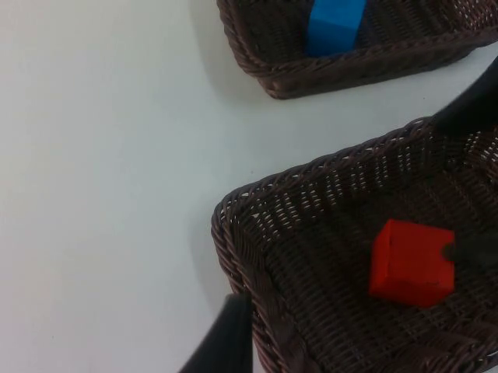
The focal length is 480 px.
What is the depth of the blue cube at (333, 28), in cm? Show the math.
True size ≈ 5.1 cm
Edge pixels: (307, 28), (359, 28)
Size in pixels = 359 - 307 = 52 px
Depth = focal length · true size / size in pixels = 480 · 5.1 / 52 = 47.1 cm
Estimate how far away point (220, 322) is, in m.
0.10
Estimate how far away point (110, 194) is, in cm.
45.5
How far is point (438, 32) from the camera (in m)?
0.54
